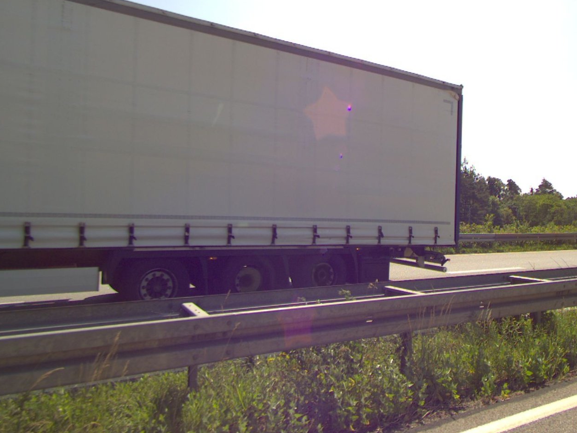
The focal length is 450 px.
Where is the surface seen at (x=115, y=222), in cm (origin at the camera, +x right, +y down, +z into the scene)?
(-217, 6, 596)

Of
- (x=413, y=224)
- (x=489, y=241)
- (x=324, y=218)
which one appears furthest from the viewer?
(x=489, y=241)

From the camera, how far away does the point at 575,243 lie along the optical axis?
19909mm

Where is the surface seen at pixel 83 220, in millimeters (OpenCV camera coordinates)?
(-2475, 35, 5803)

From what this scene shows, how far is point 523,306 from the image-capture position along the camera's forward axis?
4.50 meters

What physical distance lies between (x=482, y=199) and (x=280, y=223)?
4.68 metres

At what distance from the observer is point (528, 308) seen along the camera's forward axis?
4527mm

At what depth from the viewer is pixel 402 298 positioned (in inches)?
166

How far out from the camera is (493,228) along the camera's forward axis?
918 cm

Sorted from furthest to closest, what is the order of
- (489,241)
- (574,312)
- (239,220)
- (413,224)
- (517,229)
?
(517,229) → (489,241) → (413,224) → (239,220) → (574,312)

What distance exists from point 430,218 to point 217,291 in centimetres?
426

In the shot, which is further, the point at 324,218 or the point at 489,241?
the point at 489,241

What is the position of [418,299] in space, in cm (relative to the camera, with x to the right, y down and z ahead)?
(120, 73, 408)

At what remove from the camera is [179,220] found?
6.32 m

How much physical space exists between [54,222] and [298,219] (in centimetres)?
328

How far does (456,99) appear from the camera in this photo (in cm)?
869

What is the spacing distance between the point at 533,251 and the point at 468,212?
33.3ft

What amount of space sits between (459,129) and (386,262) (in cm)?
307

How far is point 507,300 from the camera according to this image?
4436 mm

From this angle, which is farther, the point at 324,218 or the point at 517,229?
the point at 517,229

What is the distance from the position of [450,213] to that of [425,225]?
26.6 inches

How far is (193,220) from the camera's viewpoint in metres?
6.39

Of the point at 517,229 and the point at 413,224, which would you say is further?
the point at 517,229
